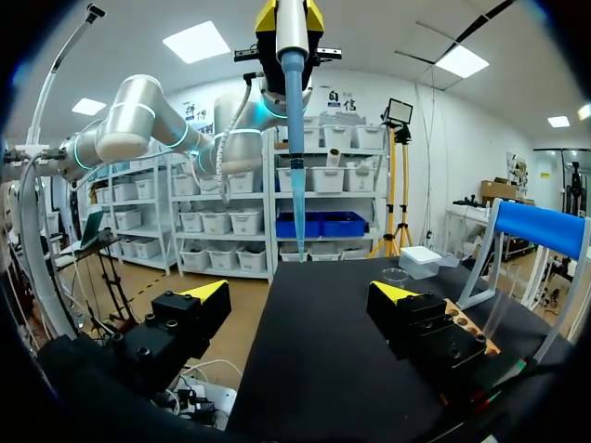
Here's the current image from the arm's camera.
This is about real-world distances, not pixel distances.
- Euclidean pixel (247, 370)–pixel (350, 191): 1.7 meters
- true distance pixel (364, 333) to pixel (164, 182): 2.7 meters
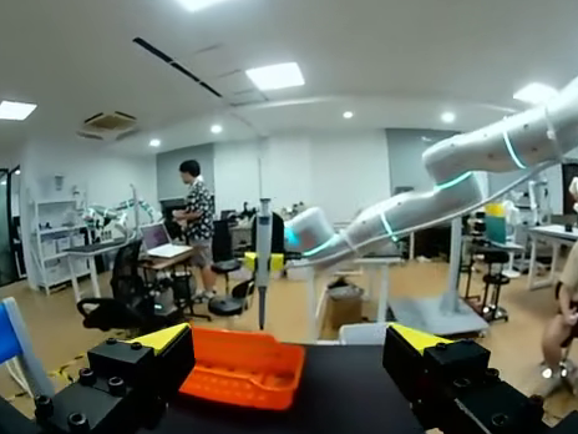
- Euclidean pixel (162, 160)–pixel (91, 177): 2.1 meters
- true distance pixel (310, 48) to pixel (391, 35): 0.8 meters
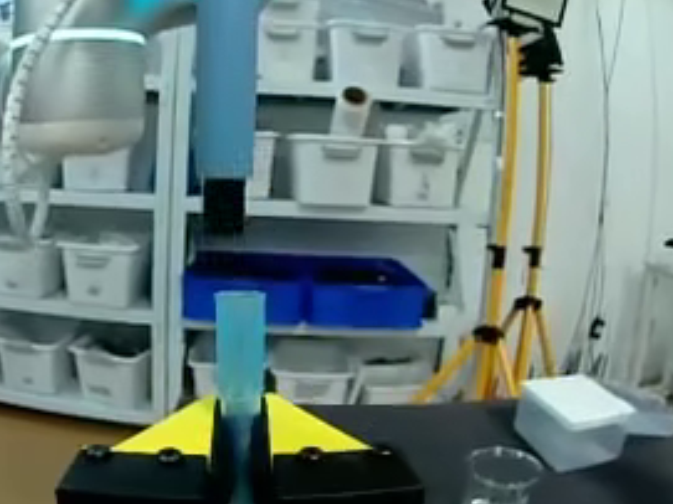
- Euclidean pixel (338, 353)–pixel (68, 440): 1.1 meters
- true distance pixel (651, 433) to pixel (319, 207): 1.4 meters
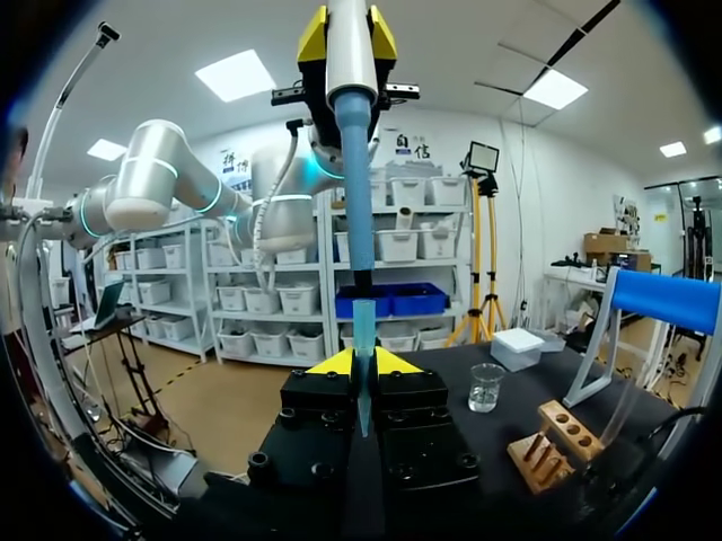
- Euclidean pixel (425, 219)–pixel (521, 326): 1.7 meters
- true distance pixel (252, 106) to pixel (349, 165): 2.7 meters
